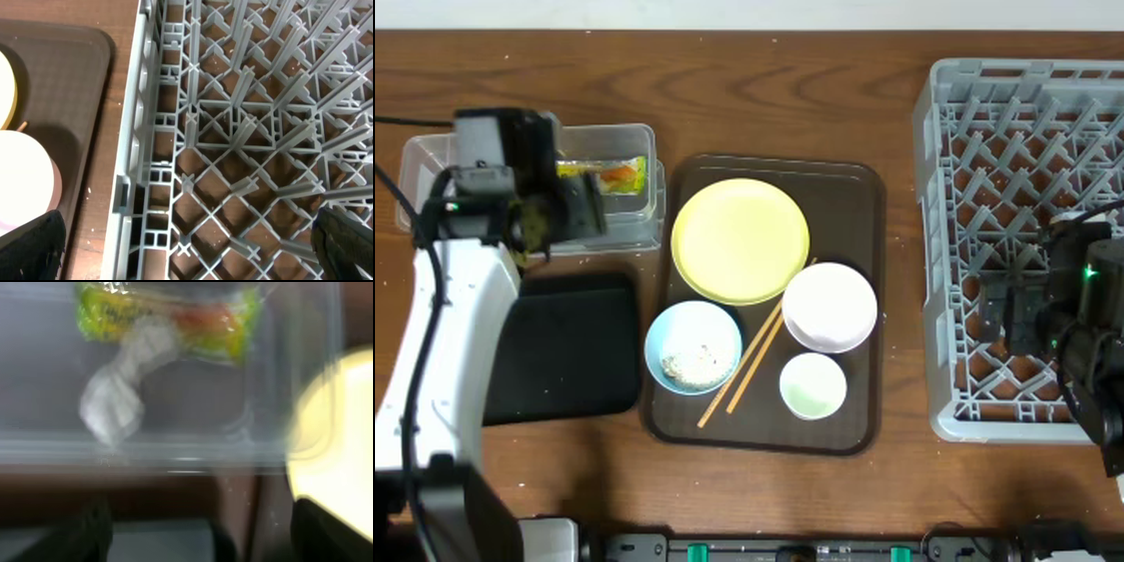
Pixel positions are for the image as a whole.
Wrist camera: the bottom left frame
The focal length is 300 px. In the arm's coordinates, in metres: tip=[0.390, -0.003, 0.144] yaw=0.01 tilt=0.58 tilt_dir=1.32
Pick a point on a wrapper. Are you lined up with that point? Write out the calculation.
Wrapper: at (170, 317)
Where the gripper would land: (166, 467)
Offset right in the image: about -0.001 m
Offset up in the image: about 0.120 m
Image right, in the arm's axes = (cos(yaw), sin(yaw)) = (cos(0.01), sin(0.01)) = (1.000, 0.010)
Image up, in the arm's axes = (-sin(yaw), cos(yaw)) = (-0.010, 1.000)
Move = offset right * image right + offset up * image up = -0.001 * (1.000, 0.010) + 0.120 * (-0.010, 1.000) = (-0.002, 0.120) m
Goal = tip + move = (0.390, -0.003) + (-0.002, 0.120) = (0.388, 0.117) m
Distance to move = sqrt((-0.002)^2 + 0.120^2) = 0.120 m
Lined up (within 0.02 m)? 0.120 >= 0.02, so no
